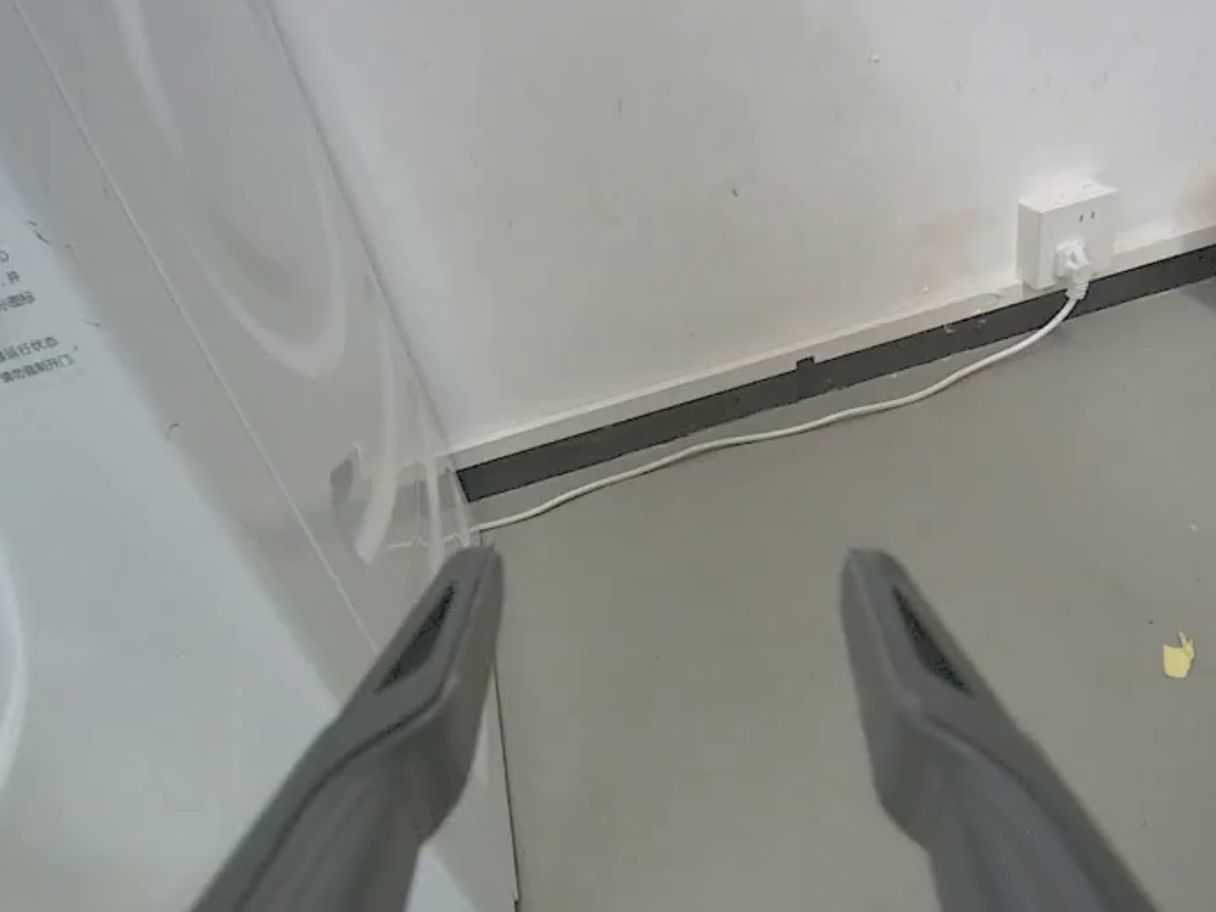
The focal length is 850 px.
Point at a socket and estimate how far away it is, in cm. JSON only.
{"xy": [1066, 212], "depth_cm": 86.9}
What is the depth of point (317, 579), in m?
0.363
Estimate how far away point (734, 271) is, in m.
0.855
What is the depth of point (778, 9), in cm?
73.3
